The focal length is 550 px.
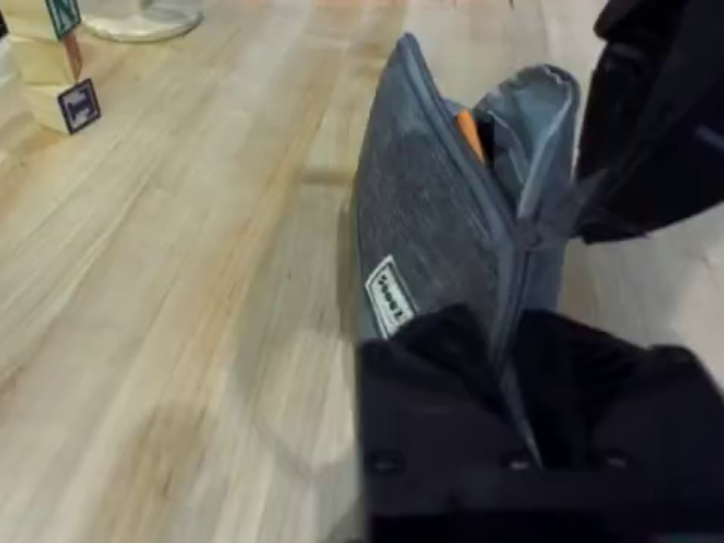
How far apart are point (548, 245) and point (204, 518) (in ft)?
0.55

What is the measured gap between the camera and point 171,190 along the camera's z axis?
1.103 ft

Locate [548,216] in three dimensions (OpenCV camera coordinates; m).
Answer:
(0.070, -0.021, 0.208)

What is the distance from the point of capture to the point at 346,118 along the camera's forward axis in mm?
408

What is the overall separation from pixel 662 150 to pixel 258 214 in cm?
24.1

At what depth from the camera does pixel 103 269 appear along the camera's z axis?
0.29 meters

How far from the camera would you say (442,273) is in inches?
8.47

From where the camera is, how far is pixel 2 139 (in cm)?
35.5

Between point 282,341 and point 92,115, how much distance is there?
0.740ft

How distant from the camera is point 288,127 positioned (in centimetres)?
39.4

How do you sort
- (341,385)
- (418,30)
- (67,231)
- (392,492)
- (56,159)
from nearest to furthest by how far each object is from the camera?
(392,492)
(341,385)
(67,231)
(56,159)
(418,30)

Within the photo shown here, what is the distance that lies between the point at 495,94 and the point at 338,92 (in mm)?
145

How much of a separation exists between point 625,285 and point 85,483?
290 millimetres

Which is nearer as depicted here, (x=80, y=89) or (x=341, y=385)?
(x=341, y=385)

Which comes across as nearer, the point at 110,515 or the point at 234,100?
the point at 110,515

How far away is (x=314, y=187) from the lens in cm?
35.1

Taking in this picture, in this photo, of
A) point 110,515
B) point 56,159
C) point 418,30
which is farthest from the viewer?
point 418,30

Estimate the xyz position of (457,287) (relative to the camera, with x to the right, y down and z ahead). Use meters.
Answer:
(0.037, 0.006, 0.211)

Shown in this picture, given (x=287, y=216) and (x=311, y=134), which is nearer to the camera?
(x=287, y=216)

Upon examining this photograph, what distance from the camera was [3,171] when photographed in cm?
33.4

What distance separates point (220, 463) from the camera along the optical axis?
226mm

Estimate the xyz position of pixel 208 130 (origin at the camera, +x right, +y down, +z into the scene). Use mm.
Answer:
(-106, -98, 382)

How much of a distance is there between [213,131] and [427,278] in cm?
23.0
